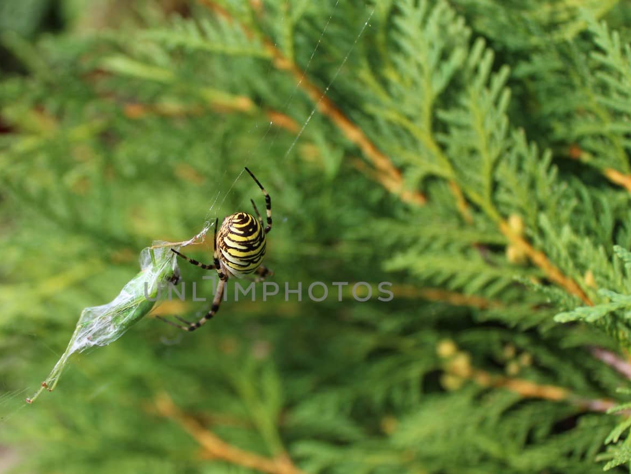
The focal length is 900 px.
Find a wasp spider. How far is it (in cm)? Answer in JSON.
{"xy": [234, 251], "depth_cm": 16.5}
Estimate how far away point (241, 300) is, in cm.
22.4
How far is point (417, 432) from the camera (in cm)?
20.5
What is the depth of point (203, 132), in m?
0.223
